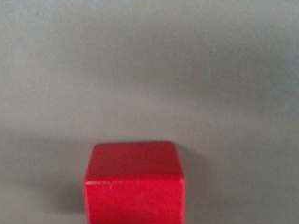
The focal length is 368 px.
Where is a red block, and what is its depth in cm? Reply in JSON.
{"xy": [134, 201], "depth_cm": 18.4}
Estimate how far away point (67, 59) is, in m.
0.203
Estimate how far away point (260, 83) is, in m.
0.207
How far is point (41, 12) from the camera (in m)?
0.192
